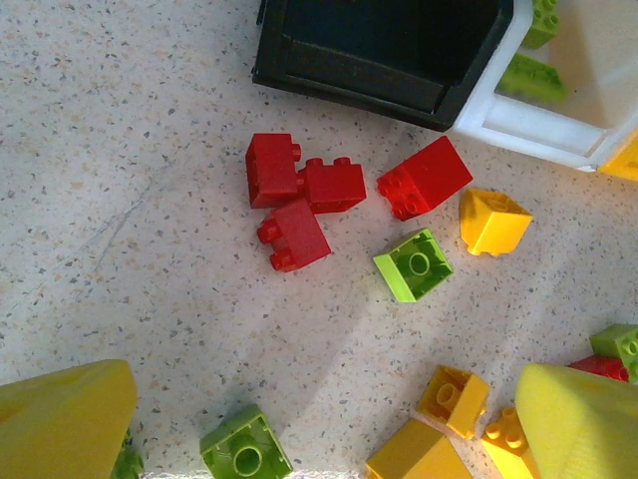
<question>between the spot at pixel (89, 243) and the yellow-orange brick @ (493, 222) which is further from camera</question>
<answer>The yellow-orange brick @ (493, 222).</answer>
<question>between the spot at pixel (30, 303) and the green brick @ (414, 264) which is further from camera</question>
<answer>The green brick @ (414, 264).</answer>
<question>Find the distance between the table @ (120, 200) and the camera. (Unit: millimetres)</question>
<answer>197 mm.</answer>
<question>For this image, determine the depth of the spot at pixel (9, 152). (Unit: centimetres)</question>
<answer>18.5 cm.</answer>
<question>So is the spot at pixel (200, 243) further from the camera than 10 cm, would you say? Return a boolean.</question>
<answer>True</answer>
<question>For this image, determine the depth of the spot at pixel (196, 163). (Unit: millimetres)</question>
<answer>212 mm.</answer>
